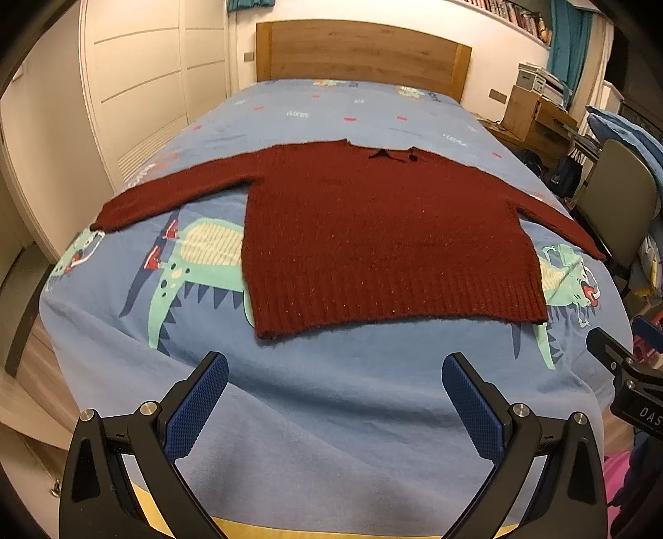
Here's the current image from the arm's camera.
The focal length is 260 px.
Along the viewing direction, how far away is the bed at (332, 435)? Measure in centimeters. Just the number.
20.1
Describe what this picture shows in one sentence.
A dark red long-sleeved sweater is spread out on a bed with a blue cartoon-print cover, with black gripper fingers in the foreground and a chair and bookshelf in the background.
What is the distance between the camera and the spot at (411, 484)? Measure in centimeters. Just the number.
16.7
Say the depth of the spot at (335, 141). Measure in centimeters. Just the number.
48.9
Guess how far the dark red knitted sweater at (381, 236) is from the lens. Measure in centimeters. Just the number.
31.7
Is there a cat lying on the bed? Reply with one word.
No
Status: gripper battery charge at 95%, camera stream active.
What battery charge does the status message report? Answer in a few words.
95%
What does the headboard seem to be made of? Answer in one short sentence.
The headboard seems to be made of wood.
